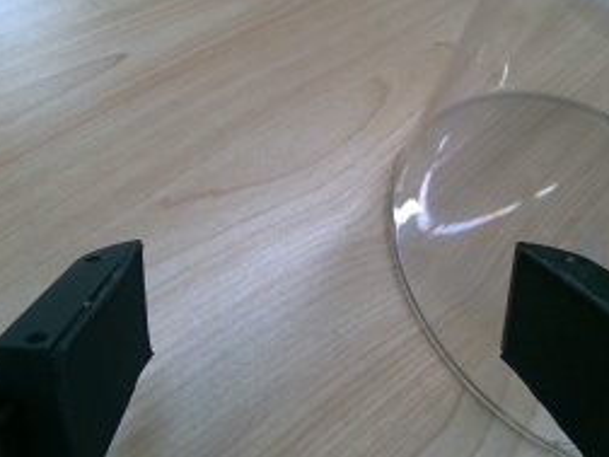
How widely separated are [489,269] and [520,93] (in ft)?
0.282

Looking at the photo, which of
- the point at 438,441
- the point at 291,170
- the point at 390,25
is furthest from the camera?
the point at 390,25

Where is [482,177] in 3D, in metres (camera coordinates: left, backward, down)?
(-0.062, -0.187, -0.018)

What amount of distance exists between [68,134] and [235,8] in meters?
0.085

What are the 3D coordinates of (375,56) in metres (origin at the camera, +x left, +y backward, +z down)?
(-0.027, -0.207, -0.067)

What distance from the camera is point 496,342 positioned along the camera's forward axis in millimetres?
156

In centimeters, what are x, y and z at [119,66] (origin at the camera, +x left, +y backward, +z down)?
(6.3, -17.7, -5.5)

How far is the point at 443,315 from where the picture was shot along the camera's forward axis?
15.7cm

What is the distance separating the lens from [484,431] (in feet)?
0.466

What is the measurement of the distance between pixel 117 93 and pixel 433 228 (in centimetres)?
11.2

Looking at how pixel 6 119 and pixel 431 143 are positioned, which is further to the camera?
pixel 431 143

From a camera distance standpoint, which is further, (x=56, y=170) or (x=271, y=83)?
(x=271, y=83)

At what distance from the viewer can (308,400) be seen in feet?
0.445

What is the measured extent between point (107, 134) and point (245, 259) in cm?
6.0

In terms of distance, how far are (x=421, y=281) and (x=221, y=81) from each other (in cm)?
9.6

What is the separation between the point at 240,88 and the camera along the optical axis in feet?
0.604

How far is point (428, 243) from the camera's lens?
168 millimetres

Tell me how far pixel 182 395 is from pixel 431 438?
2.60 inches

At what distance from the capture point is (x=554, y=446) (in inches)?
5.68

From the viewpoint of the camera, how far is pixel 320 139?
18.0 cm

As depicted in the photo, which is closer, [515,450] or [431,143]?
[515,450]

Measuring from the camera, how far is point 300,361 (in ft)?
0.460

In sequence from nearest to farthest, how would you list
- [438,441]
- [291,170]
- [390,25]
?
[438,441]
[291,170]
[390,25]
